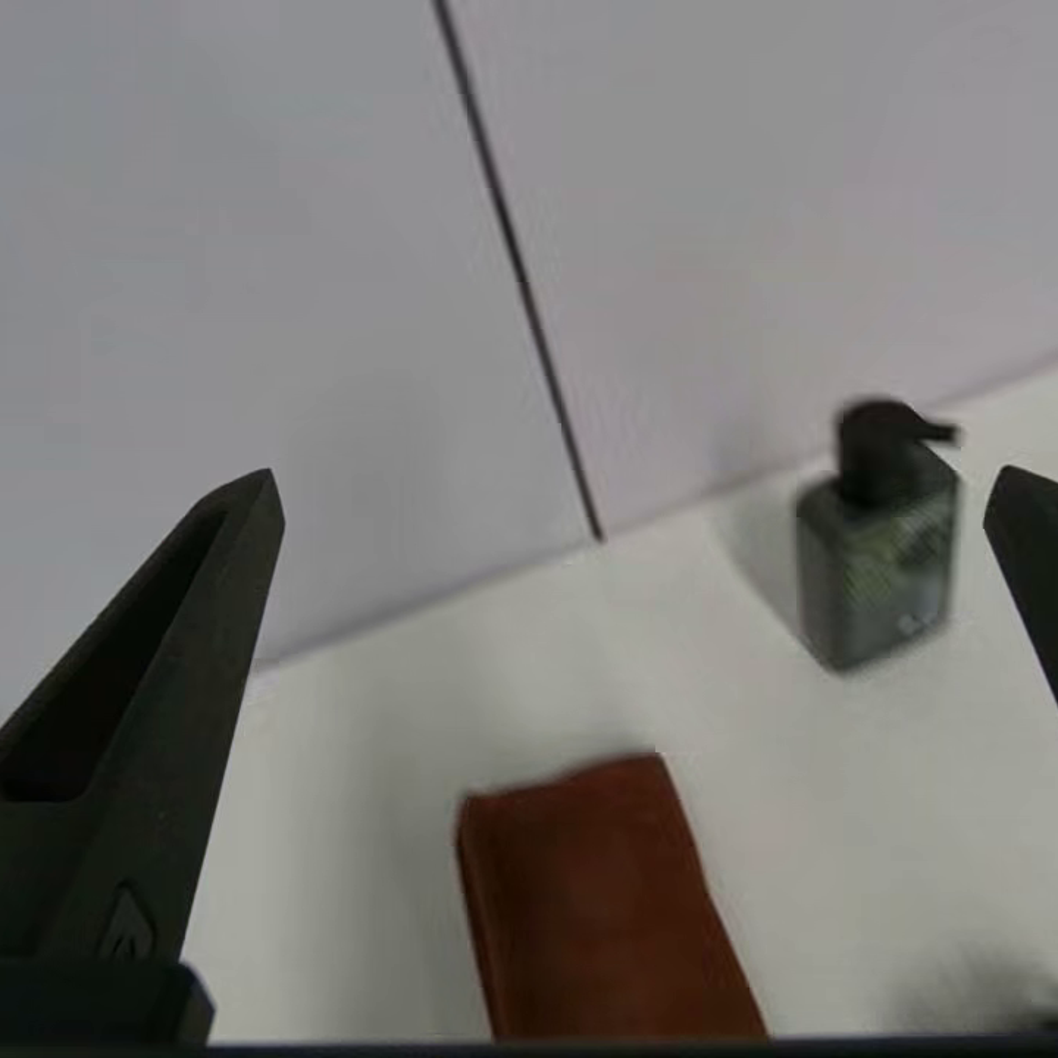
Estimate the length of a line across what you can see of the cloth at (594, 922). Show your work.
Actual span ≈ 9.6 cm
Opposite edges: (475, 955), (709, 892)
Apparent span = √((709 - 475)² + (955 - 892)²) = 242 px
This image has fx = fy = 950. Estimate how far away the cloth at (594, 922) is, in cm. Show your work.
Depth = focal length · actual span / apparent span = 950 · 9.6 / 242 = 37.7 cm
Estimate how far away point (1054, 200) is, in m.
0.490
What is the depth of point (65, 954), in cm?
6.5
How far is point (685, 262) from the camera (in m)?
0.448
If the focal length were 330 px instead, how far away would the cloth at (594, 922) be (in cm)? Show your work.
Depth = focal length · actual span / apparent span = 330 · 9.6 / 242 = 13.1 cm
